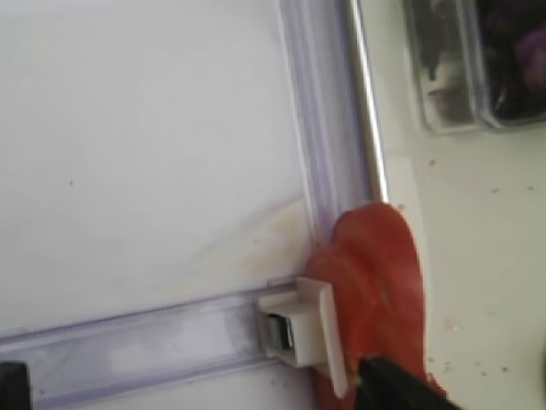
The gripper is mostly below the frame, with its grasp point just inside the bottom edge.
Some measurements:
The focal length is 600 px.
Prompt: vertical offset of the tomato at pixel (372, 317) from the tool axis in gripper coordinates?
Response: 2.3 centimetres down

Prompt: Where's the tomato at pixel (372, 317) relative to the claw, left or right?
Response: right

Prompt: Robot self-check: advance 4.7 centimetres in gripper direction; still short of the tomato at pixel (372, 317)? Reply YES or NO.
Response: YES

